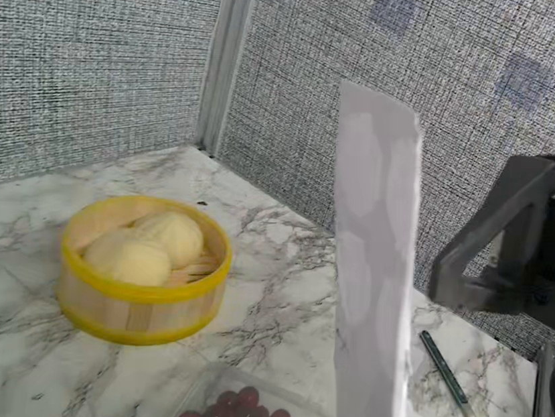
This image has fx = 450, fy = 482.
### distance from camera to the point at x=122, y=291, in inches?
I'd say 17.8 inches.

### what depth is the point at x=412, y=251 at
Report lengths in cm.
It's 7.7 centimetres away.

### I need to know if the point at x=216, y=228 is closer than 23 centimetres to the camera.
no

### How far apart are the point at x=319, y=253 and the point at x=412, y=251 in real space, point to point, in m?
Estimated: 0.623 metres.

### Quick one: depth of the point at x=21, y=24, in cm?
The point at x=21, y=24 sits about 58.2 centimetres away.

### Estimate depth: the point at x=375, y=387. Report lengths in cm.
Its depth is about 9.2 centimetres.

